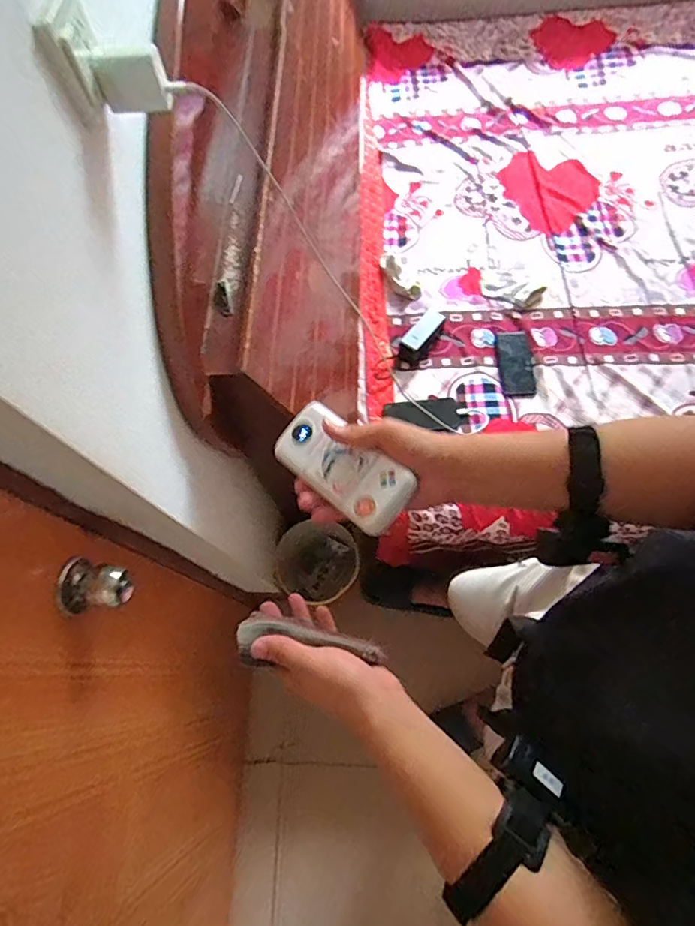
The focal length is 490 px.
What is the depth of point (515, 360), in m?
1.147
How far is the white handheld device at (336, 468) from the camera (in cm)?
46.9
